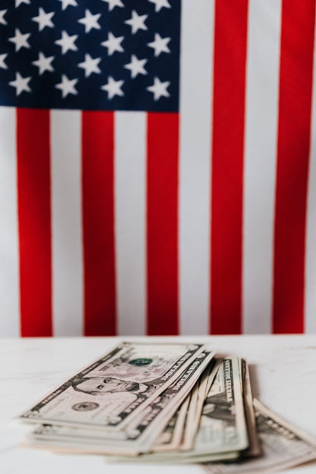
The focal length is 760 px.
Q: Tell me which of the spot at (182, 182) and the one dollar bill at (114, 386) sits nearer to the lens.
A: one dollar bill at (114, 386)
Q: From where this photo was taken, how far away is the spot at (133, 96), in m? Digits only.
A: 0.722
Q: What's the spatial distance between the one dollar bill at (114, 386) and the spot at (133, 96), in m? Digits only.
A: 0.298
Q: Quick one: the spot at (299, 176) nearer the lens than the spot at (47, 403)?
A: nope
